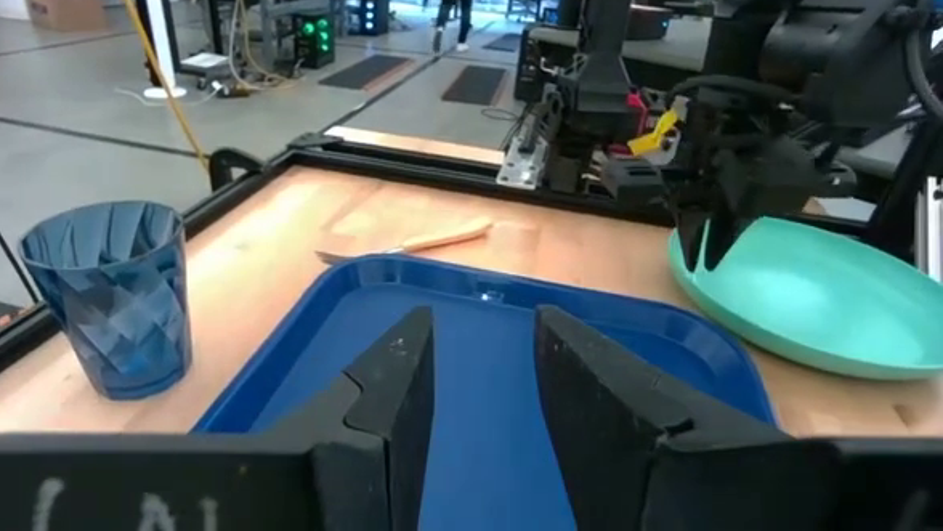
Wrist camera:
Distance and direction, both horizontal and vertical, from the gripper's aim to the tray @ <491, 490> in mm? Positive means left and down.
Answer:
[-24, 186]
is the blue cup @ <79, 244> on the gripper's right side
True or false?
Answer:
False
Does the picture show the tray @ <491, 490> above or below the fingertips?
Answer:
Below
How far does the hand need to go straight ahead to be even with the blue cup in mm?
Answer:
222
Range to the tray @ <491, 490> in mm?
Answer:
309
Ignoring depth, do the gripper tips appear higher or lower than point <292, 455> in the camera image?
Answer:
Higher
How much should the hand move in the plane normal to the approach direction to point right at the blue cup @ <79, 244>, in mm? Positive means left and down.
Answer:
[245, 59]
